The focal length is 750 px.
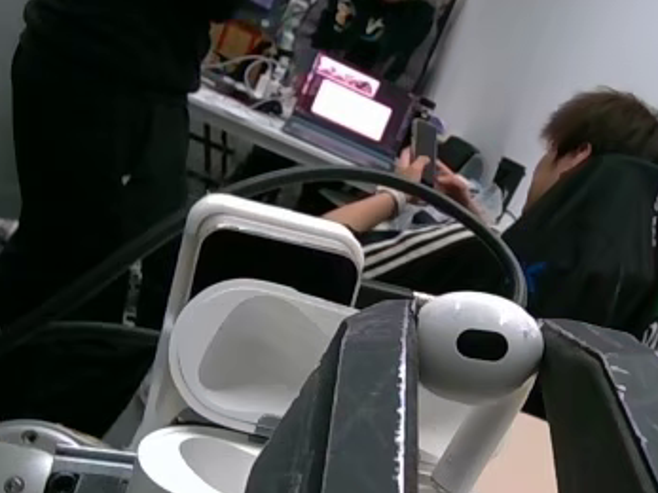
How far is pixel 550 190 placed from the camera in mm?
1053

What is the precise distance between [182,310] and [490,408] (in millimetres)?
91

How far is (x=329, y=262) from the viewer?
0.625ft

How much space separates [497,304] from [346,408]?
0.132 feet

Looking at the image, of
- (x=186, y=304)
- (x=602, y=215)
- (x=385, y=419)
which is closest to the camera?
(x=385, y=419)

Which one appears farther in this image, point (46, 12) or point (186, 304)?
point (46, 12)

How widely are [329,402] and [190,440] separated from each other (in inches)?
3.82

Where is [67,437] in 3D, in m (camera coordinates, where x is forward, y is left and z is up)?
(0.266, 0.089, -0.066)

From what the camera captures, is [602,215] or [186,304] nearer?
[186,304]

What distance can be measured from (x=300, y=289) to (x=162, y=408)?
0.04 m

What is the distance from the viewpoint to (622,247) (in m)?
0.94

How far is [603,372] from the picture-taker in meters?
0.07

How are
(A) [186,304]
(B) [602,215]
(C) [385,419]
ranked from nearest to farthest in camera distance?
(C) [385,419] < (A) [186,304] < (B) [602,215]

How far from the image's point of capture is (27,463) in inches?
9.63

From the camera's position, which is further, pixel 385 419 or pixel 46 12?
pixel 46 12

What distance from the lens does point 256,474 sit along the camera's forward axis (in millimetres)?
67

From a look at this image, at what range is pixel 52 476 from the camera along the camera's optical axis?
239mm

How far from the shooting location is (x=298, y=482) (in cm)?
6.4

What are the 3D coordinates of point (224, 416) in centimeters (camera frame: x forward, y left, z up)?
(17.1, 2.3, -3.8)

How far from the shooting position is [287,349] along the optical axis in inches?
7.22

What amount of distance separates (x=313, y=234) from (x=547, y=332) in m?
0.10

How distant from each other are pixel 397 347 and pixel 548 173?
1125 millimetres

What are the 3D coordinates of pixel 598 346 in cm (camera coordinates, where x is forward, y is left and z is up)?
(8.1, -3.0, -1.1)
